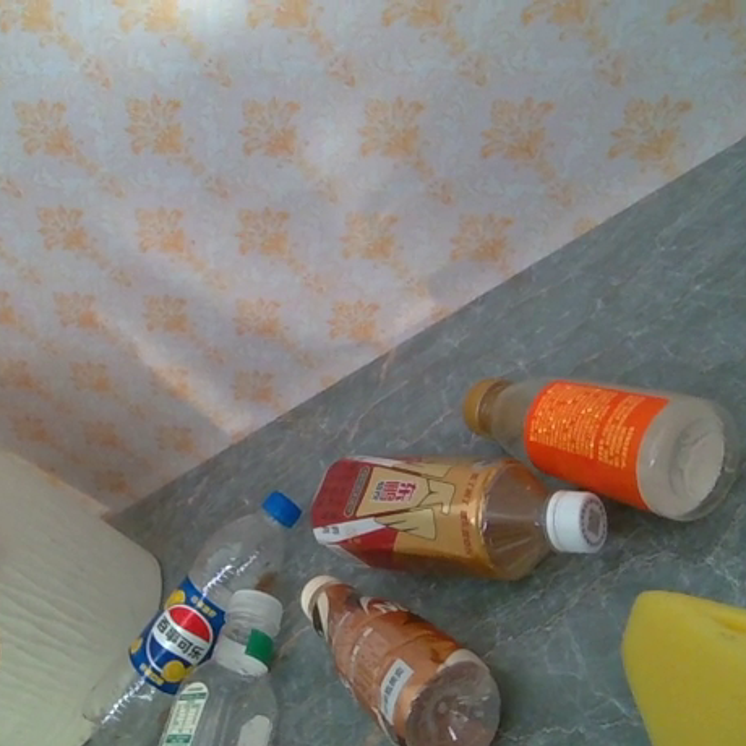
If a second camera were placed far out along the first camera's view direction, facing back at it, which object would it see as more distant, the blue cap at (276, 503) or the orange bottle at (659, 453)?
Answer:
the orange bottle
The arm must reach the orange bottle at (659, 453), starting from the blue cap at (276, 503); which direction across the image is that, left or right?
Answer:
right
If a push sent the Pepsi bottle at (240, 558) sliding toward the orange bottle at (659, 453), which direction would it head from the camera's viewpoint, left or right?
Answer:
right
Suppose a laser rangefinder on the camera measures both. Which reflection returns sooner, the orange bottle at (659, 453) or the blue cap at (276, 503)?
Answer:
the orange bottle
Poking the Pepsi bottle at (240, 558) so it moves toward the image's vertical centre line: left or right side?
Answer:
left
